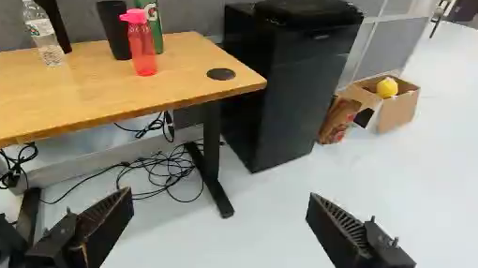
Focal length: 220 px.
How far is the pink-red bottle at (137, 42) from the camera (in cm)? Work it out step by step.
Physical size ~ 6.8 cm
Edges: (129, 45), (152, 39)
Apparent size = sqrt((152 - 129)**2 + (45 - 39)**2) = 24 px
Depth = focal length * physical size / apparent size = 220 * 6.8 / 24 = 62.3 cm
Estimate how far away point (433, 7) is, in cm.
200.6
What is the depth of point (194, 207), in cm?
116.3
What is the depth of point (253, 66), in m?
1.040
